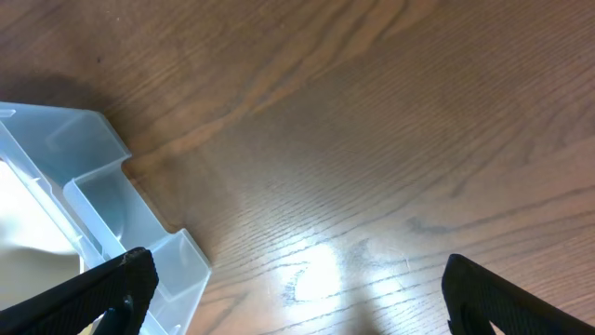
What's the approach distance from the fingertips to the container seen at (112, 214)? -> Approx. 205 mm.
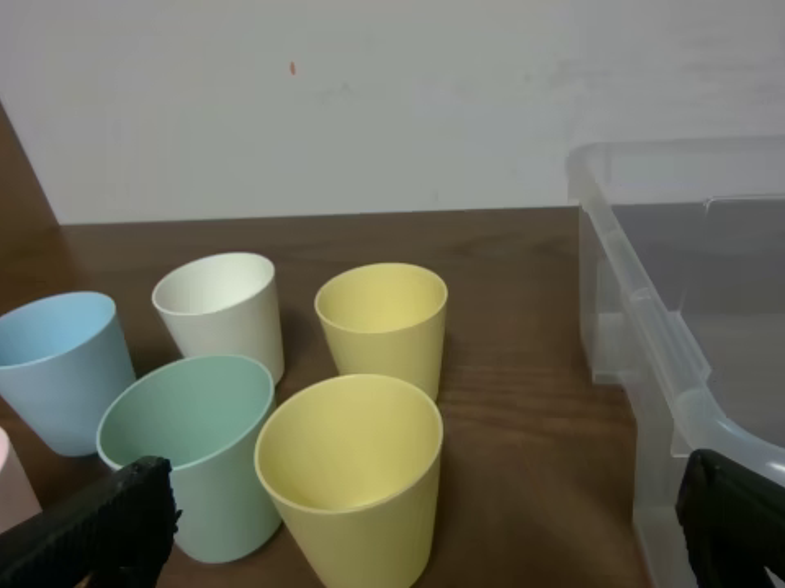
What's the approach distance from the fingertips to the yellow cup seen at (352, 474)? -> Approx. 126 mm.
